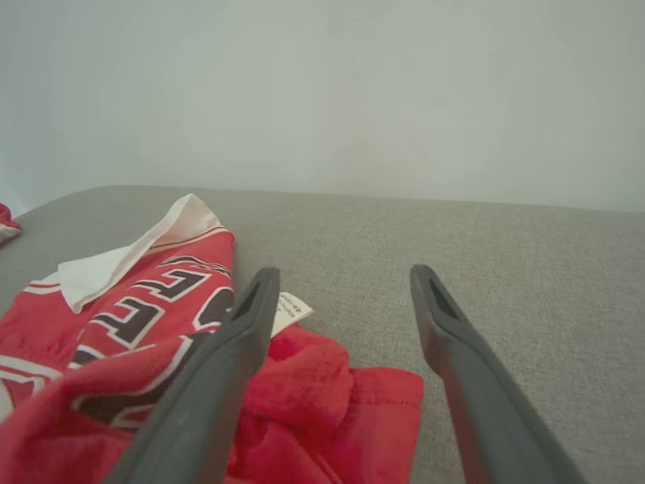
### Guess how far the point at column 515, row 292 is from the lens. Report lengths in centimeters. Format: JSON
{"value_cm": 20.4}

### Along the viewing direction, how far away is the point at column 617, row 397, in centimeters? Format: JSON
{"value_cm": 13.4}

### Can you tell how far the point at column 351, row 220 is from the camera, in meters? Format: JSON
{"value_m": 0.331}

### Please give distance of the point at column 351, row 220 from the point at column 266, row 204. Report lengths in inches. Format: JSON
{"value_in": 4.7}

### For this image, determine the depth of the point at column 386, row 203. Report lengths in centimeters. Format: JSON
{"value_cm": 36.5}

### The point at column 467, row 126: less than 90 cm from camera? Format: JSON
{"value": true}

